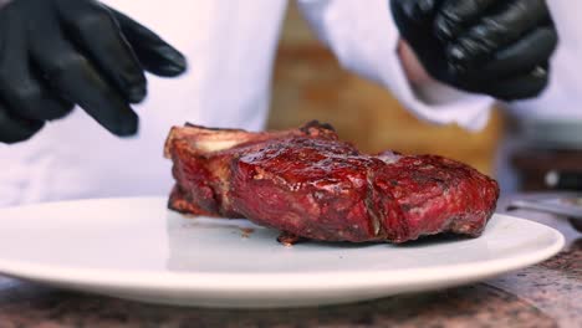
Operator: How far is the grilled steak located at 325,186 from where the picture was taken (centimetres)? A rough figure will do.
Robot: I'd say 68 centimetres.
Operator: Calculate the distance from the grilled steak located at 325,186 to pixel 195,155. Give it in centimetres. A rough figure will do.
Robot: Somewhere around 14 centimetres.
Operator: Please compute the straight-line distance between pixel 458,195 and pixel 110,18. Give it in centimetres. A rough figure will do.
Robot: approx 26 centimetres
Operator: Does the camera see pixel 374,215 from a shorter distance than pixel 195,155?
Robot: Yes.
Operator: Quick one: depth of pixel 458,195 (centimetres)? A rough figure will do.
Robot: Around 70 centimetres.
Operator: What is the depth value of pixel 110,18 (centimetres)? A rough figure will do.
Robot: Roughly 79 centimetres from the viewpoint.
